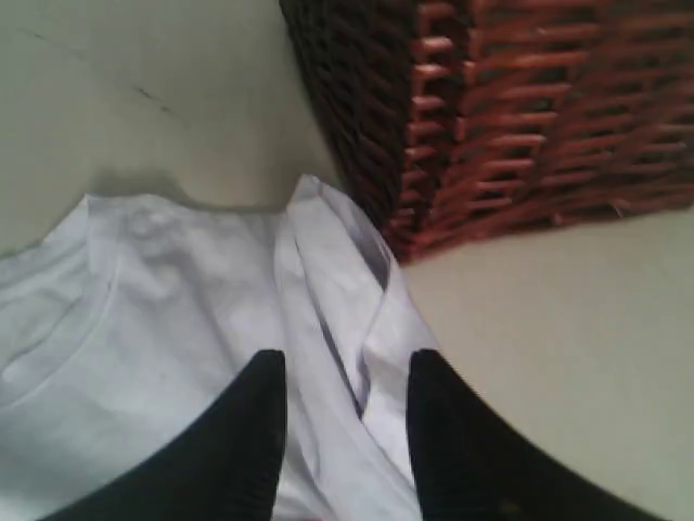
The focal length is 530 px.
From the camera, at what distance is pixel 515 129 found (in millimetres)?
229

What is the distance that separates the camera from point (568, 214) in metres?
0.313

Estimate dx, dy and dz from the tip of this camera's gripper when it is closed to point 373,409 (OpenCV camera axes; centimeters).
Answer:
(1.2, 4.7, 13.2)

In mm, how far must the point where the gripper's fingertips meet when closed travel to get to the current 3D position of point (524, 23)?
140

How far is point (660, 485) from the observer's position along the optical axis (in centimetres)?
23.8

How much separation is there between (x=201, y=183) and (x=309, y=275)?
0.323 feet

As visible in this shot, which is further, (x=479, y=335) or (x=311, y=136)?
(x=311, y=136)

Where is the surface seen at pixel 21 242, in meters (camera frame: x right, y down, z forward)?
(-0.183, 0.002, 0.304)

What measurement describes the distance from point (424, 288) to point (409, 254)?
0.073ft

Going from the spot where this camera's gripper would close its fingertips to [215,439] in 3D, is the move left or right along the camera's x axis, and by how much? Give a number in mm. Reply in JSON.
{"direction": "left", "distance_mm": 21}

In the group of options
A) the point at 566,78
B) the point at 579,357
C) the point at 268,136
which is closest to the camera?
the point at 566,78

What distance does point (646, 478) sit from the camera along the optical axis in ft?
0.788

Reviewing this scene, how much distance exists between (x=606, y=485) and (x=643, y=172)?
0.167 meters

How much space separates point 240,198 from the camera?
32.9 centimetres

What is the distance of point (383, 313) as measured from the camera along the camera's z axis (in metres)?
0.283

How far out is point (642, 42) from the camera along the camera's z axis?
0.218 metres

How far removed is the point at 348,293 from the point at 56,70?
0.924 feet

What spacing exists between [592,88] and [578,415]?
150mm

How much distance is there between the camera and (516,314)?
0.289 metres

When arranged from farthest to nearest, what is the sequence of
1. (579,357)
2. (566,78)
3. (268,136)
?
(268,136) > (579,357) > (566,78)

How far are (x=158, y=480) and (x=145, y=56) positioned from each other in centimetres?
39.8

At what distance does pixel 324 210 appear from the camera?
31.5cm

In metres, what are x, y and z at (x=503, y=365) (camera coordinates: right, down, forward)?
(0.080, 0.064, 0.271)

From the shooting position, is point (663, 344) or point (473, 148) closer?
point (473, 148)

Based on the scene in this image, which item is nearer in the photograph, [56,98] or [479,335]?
[479,335]

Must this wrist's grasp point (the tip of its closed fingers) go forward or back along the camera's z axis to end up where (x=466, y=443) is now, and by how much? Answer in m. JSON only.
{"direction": "back", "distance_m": 0.040}

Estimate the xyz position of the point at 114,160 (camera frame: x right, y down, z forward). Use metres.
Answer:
(-0.148, -0.050, 0.344)
